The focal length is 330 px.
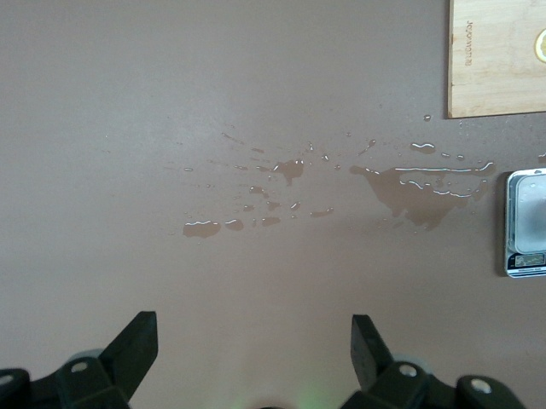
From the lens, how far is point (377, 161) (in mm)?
604

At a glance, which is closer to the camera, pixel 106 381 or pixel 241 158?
pixel 106 381

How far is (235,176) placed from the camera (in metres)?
0.61

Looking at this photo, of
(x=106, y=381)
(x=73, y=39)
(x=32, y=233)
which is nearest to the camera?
(x=106, y=381)

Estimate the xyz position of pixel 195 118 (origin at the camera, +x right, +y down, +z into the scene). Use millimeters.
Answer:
(-144, -161, 596)

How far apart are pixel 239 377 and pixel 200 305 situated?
0.588 ft

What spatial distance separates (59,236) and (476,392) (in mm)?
732

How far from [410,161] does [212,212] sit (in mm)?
380

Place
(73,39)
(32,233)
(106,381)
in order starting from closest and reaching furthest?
(106,381) < (73,39) < (32,233)

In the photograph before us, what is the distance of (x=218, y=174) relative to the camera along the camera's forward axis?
2.016 ft

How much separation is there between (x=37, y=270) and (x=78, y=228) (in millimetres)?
129

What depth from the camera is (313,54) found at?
0.57 metres

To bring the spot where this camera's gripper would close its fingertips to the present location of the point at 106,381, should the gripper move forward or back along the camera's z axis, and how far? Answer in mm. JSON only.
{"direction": "back", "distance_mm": 68}

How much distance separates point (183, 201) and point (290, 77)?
0.982ft

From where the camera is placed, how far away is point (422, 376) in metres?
0.10

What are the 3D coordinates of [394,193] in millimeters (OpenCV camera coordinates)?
(221, -27, 615)

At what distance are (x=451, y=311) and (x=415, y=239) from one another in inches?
6.72

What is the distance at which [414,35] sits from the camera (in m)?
0.56

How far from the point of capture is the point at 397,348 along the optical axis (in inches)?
26.56

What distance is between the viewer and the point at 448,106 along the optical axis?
578mm

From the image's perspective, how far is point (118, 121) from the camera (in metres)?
0.60

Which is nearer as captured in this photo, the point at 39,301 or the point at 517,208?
the point at 517,208

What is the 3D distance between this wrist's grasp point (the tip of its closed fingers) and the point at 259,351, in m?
0.57

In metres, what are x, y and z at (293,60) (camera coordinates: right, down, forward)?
(0.032, -0.257, 0.573)

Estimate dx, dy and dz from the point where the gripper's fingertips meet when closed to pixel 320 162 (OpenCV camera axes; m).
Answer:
(0.092, -0.146, 0.442)

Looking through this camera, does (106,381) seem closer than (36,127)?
Yes

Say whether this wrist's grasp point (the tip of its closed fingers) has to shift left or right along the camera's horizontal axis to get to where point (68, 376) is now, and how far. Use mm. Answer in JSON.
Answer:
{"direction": "left", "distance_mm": 53}
